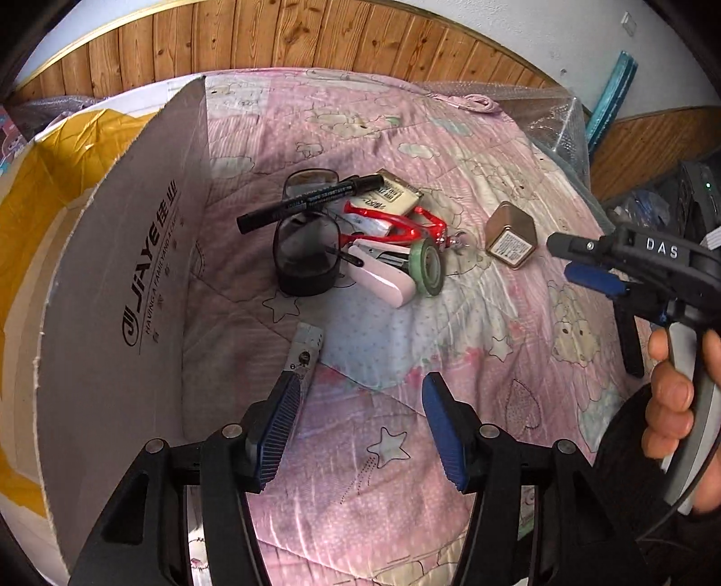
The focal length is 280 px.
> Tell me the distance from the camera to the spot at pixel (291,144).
11.5 inches
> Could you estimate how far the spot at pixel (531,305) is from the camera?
10.0 inches
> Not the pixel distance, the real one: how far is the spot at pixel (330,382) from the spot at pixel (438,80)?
29.1 inches
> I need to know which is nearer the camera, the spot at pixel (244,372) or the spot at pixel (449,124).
the spot at pixel (244,372)
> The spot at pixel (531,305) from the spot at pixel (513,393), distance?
4.1 inches
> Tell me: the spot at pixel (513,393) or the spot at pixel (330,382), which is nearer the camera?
the spot at pixel (330,382)
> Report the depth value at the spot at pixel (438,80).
20.1 inches
